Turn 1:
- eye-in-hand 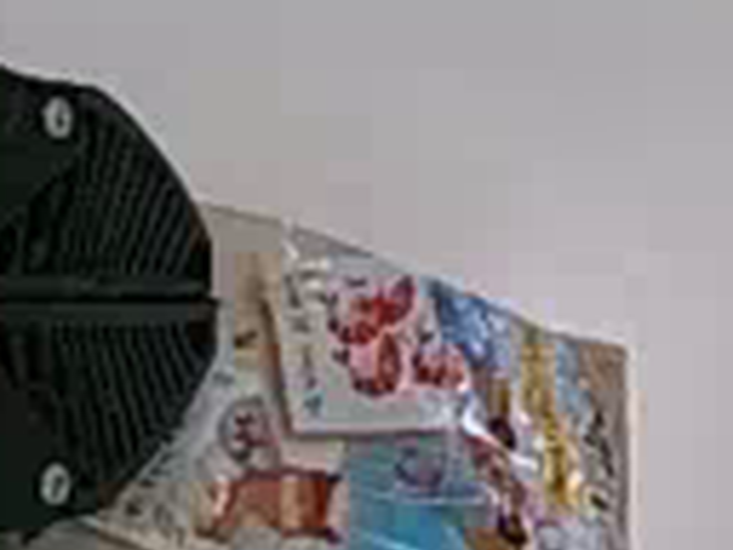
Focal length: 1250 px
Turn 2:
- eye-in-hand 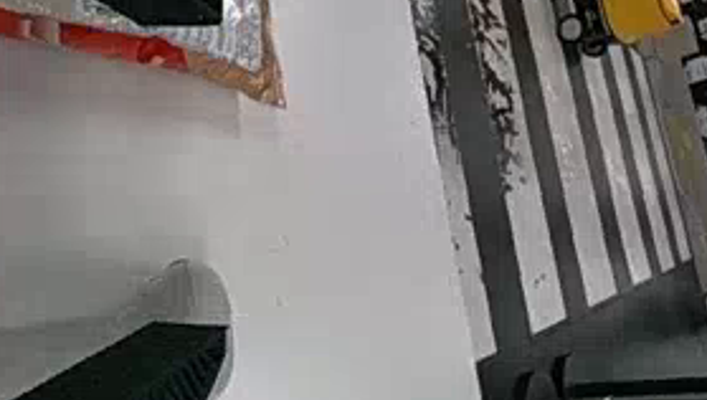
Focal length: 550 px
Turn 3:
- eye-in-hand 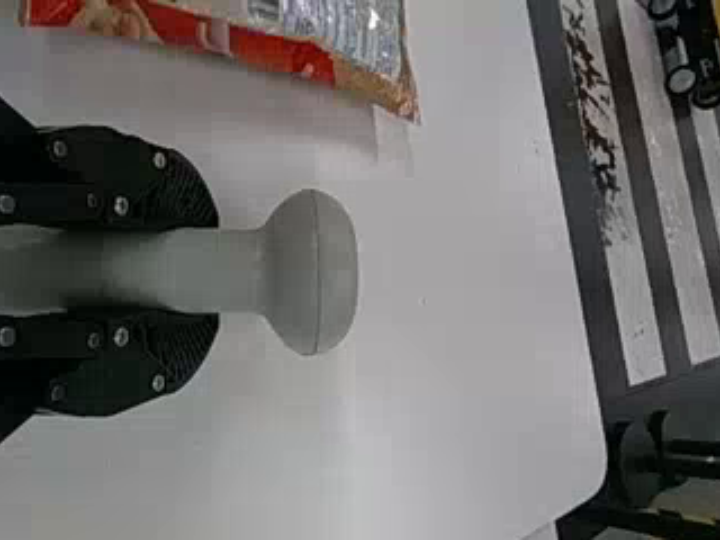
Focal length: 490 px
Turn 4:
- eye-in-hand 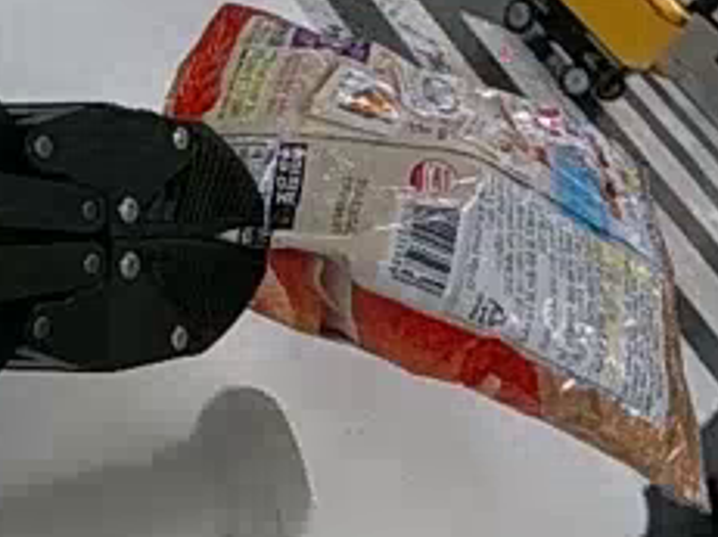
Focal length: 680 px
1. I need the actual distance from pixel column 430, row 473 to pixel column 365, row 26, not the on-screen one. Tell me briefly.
My estimate is 247.7 cm.
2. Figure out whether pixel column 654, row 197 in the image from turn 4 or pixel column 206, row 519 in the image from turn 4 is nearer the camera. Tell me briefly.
The closer one is pixel column 206, row 519 in the image from turn 4.
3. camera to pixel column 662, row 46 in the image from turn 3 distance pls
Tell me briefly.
That's 317.3 cm.
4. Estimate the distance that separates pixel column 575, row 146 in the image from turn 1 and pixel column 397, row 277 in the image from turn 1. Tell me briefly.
Roughly 10.6 cm.
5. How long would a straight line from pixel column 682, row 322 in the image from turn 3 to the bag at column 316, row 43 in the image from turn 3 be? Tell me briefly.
Close to 289.8 cm.
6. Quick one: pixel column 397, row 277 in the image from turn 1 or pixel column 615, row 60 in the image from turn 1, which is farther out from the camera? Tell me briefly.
It would be pixel column 615, row 60 in the image from turn 1.
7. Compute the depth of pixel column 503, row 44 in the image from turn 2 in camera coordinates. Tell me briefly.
The depth is 268.4 cm.
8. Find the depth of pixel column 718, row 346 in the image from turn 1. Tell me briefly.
Around 35.8 cm.
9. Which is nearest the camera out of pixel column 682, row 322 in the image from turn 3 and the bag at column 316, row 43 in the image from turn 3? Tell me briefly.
Closer: the bag at column 316, row 43 in the image from turn 3
